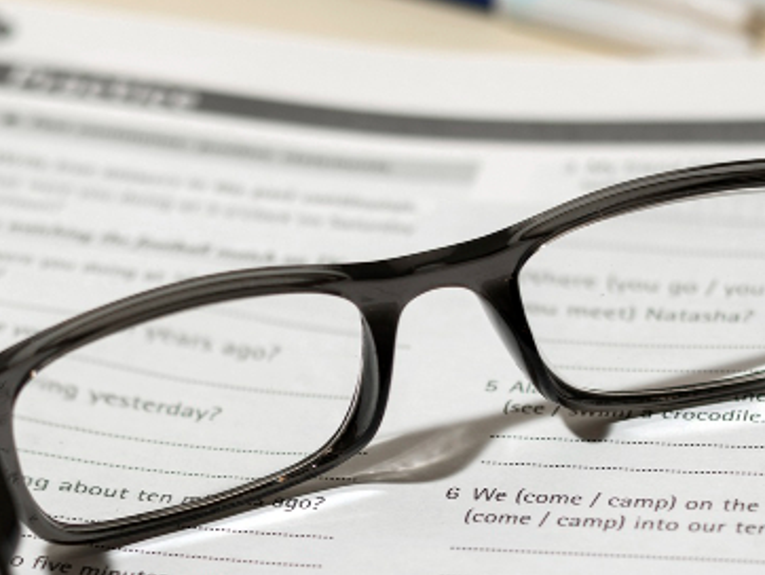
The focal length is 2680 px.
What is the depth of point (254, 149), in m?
0.47
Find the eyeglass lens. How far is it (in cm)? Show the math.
Location: (189, 404)
Edges: (20, 464), (358, 345)
Apparent span = √((358 − 20)² + (464 − 345)²) = 358 px
True span ≈ 5.6 cm
Depth = focal length × true span / apparent span = 2680 × 5.6 / 358 = 41.9 cm
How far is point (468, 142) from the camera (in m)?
0.47
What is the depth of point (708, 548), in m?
0.39
